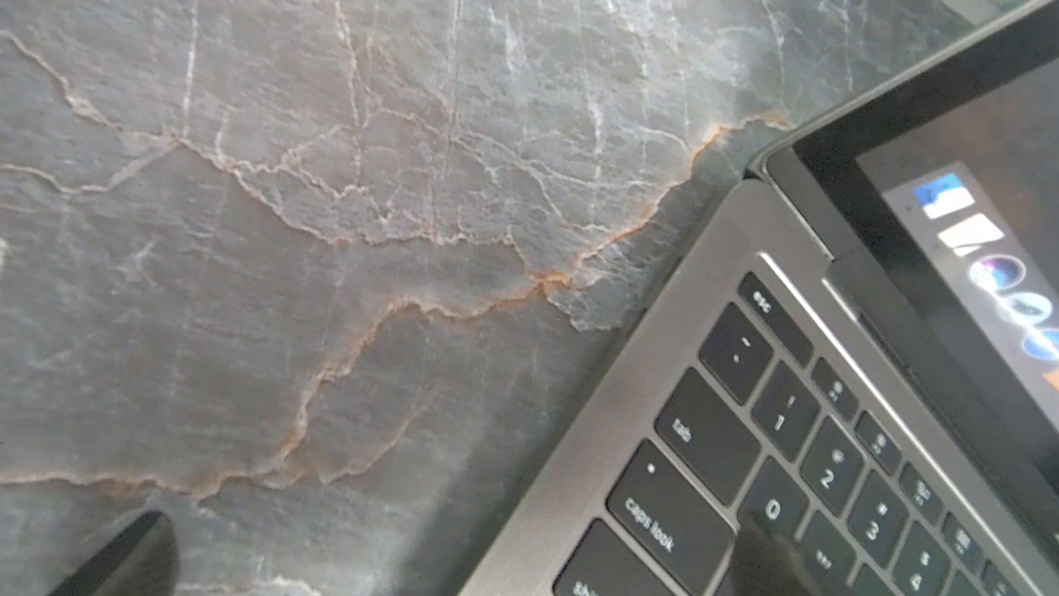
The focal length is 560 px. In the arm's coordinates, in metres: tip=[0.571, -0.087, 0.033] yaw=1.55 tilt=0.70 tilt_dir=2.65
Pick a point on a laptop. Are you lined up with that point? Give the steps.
Laptop: pixel (931, 359)
Where the gripper would land if lowered straight down: (416, 512)
Offset right in the image ≈ 0.137 m
Offset up in the image ≈ 0.025 m
Image right, in the arm's axes = (cos(yaw), sin(yaw)) = (cos(1.55), sin(1.55)) = (0.021, 1.000)
Image up, in the arm's axes = (-sin(yaw), cos(yaw)) = (-1.000, 0.021)
Move = offset right * image right + offset up * image up = 0.137 * (0.021, 1.000) + 0.025 * (-1.000, 0.021) = (-0.022, 0.138) m
Target = tip + move = (0.571, -0.087) + (-0.022, 0.138) = (0.549, 0.051) m
Distance to move = sqrt((-0.022)^2 + 0.138^2) = 0.140 m
Lined up (within 0.02 m)? 0.140 >= 0.02, so no
